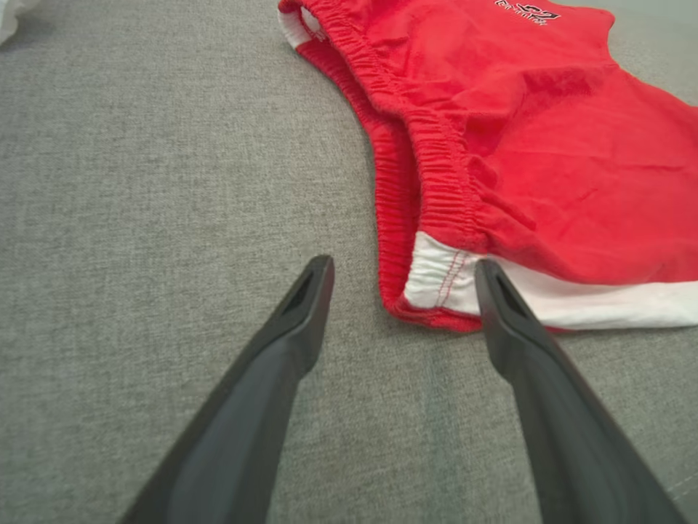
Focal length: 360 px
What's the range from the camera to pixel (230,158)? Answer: 0.156 m
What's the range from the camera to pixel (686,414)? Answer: 0.131 m
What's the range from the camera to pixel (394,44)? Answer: 0.179 m
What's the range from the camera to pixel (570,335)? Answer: 0.136 m
